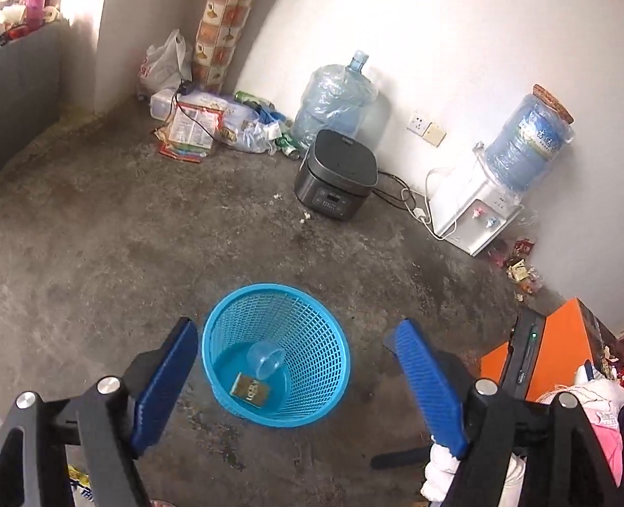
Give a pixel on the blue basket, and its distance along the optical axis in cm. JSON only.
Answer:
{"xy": [318, 360], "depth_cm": 58.7}

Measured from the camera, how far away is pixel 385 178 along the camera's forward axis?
1420mm

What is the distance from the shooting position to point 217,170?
993mm

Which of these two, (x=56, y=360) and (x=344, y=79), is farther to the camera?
(x=344, y=79)

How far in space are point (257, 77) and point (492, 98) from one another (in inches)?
41.57

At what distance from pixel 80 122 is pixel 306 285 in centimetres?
101.5

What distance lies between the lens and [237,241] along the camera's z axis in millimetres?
854

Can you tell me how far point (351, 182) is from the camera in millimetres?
922

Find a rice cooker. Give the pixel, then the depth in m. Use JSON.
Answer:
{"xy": [337, 173], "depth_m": 0.911}

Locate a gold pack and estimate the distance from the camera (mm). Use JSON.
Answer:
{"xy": [251, 389], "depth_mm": 594}

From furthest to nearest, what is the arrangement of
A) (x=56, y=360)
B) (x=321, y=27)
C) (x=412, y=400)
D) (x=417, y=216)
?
(x=417, y=216) → (x=321, y=27) → (x=412, y=400) → (x=56, y=360)

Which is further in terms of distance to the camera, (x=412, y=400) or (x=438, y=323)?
(x=438, y=323)

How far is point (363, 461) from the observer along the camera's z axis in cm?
61.2

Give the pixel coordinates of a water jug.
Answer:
(334,100)

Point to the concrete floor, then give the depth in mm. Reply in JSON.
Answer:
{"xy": [99, 268], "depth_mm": 624}

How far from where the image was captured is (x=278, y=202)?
101.8cm

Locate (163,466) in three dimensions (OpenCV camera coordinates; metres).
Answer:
(-0.274, 0.411, 0.446)

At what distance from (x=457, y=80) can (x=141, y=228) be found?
50.25 inches

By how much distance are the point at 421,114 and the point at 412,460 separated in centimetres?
125.8

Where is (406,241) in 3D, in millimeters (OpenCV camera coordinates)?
(370, -44, 1188)

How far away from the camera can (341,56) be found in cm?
112.1

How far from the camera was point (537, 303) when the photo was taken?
55.41 inches
